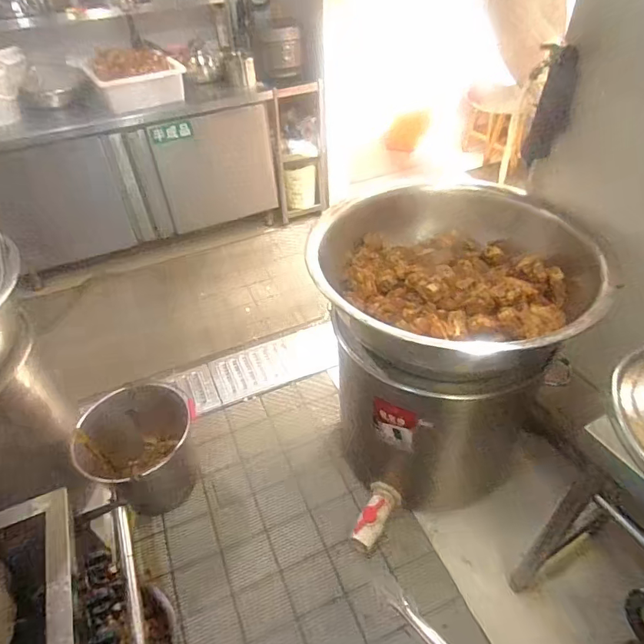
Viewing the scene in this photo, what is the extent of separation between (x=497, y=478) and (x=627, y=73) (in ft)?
3.666

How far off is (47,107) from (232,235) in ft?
3.654

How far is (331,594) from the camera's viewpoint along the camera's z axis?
4.465 feet

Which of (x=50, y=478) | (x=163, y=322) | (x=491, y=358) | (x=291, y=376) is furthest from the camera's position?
(x=163, y=322)

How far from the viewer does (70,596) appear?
3.407ft

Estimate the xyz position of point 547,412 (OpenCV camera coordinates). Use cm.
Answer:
(78.1, 31.3, 161.3)

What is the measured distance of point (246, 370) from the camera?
6.800 feet

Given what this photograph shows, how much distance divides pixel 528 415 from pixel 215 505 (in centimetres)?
113.1

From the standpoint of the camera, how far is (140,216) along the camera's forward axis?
2.493 metres

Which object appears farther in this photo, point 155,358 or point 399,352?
point 155,358

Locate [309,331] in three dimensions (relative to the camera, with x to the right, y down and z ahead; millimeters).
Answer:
(-61, 47, 2252)

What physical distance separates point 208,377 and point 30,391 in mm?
792

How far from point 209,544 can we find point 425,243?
1.195 metres

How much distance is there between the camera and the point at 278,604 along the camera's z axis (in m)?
1.353

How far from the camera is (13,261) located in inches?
51.16

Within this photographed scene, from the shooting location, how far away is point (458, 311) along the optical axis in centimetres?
115.5

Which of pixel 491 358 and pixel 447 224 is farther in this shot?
pixel 447 224

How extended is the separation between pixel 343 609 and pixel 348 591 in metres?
0.049

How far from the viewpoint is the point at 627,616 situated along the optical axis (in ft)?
3.900

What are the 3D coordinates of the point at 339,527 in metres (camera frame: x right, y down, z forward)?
(0.058, 0.666, 1.510)

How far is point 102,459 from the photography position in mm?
1562

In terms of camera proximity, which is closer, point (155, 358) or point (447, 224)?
point (447, 224)

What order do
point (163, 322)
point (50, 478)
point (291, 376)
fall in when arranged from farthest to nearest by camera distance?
point (163, 322) → point (291, 376) → point (50, 478)
